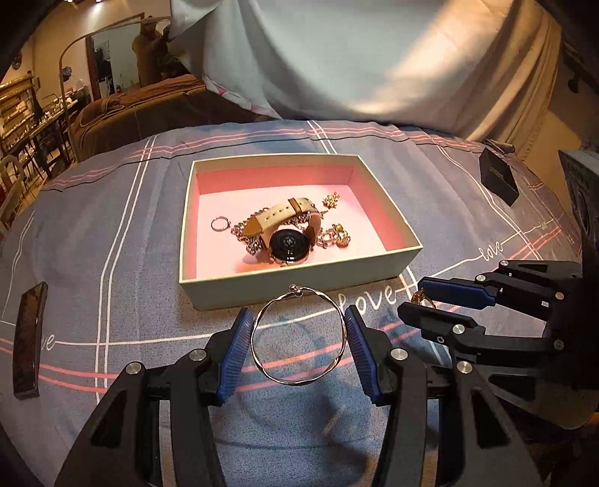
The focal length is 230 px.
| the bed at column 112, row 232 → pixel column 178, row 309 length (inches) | 6.0 |
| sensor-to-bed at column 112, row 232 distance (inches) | 8.4 |
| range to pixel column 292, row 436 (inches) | 4.9 |
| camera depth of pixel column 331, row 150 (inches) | 14.0 |
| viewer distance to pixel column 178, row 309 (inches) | 6.8 |
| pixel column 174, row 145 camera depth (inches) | 12.8 |
